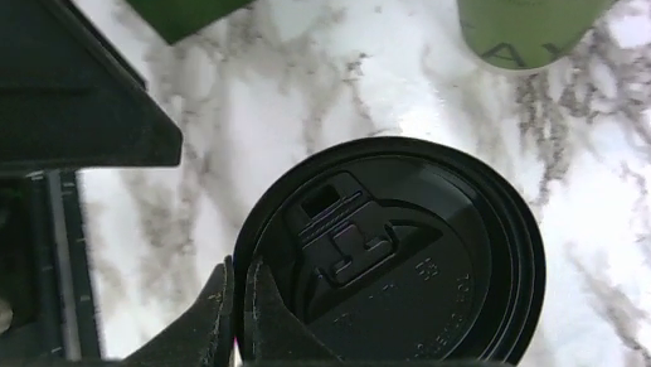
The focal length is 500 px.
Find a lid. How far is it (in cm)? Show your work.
Pixel: (401, 249)
Opposite edges: (237, 245), (542, 252)
Size in the image = √((542 − 237)² + (252 − 245)²) = 305 px
Actual size ≈ 8.7 cm
Depth = focal length × actual size / size in the image = 500 × 8.7 / 305 = 14.3 cm
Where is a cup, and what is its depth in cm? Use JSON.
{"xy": [523, 18], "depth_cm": 21.4}
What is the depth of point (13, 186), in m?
0.381
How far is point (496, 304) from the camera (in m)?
0.146
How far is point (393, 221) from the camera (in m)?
0.148
